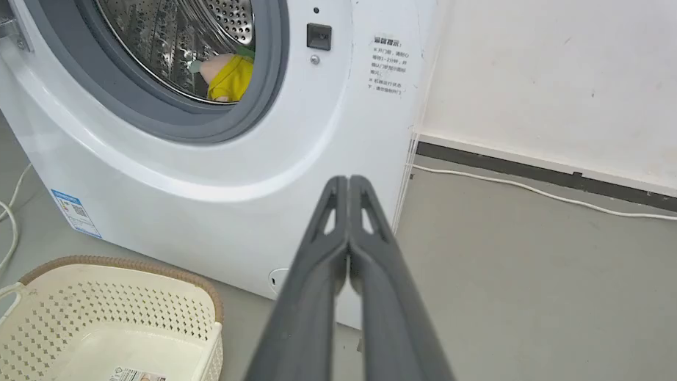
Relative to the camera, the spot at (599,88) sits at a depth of 72.6cm.
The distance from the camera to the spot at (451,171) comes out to 92.9cm.
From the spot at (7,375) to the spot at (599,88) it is 112.0cm.
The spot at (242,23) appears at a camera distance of 70.3cm.
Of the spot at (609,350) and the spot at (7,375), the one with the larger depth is the spot at (609,350).
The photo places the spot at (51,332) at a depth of 54.1cm.
